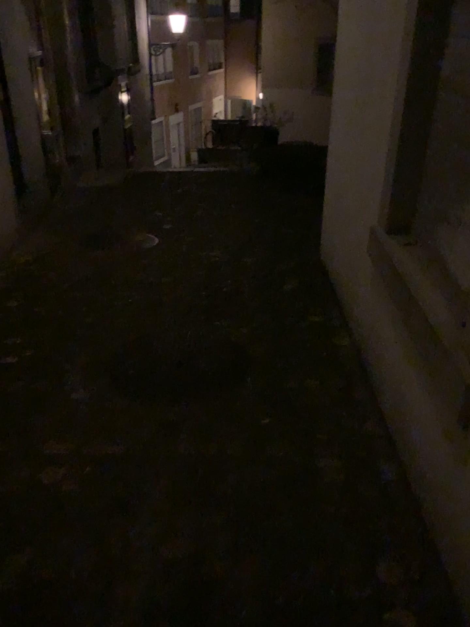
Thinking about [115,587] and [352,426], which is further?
[352,426]

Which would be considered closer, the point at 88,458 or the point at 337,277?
the point at 88,458

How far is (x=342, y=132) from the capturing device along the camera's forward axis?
3.03 meters

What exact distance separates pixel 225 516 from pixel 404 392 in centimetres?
75

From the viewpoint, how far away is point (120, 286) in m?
3.53

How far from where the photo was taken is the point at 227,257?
13.7 feet

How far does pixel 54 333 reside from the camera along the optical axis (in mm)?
2879

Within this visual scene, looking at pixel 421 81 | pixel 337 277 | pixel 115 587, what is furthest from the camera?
pixel 337 277

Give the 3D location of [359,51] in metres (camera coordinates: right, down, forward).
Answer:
(0.66, -1.33, 2.70)

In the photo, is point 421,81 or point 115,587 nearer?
point 115,587

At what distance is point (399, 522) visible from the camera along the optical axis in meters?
1.68

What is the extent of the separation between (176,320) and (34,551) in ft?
5.39

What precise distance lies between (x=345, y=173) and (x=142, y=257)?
5.96 ft

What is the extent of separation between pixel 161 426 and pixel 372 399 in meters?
0.93

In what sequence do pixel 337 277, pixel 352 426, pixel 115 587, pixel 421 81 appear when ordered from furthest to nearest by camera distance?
pixel 337 277 → pixel 352 426 → pixel 421 81 → pixel 115 587

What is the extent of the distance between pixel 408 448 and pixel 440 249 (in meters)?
0.69

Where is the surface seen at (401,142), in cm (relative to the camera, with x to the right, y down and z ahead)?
(66, -65, 204)

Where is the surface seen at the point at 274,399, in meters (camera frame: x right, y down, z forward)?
(0.18, 0.42, 2.35)

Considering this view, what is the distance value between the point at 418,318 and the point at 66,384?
5.36 feet

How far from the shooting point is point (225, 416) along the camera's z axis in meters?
2.23

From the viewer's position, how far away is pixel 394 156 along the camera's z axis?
6.82ft

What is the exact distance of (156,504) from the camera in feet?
5.77

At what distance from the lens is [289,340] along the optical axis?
2.84m
